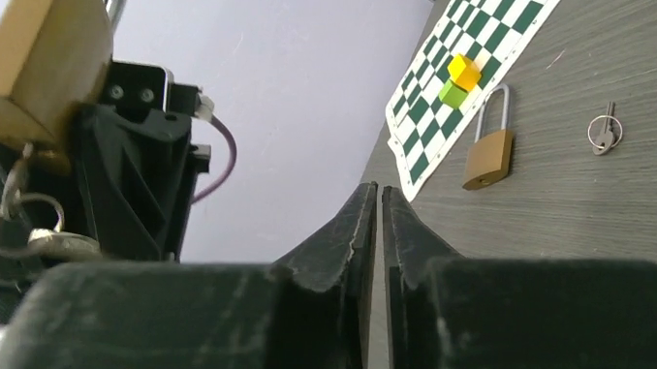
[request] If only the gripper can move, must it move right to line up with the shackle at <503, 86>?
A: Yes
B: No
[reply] A
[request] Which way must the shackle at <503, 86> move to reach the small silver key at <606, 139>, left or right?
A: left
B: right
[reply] B
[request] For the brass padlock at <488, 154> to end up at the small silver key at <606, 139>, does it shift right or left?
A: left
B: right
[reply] B
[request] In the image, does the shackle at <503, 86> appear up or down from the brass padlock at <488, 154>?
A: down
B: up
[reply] B
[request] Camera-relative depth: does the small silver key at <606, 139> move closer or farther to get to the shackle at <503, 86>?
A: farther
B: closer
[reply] A
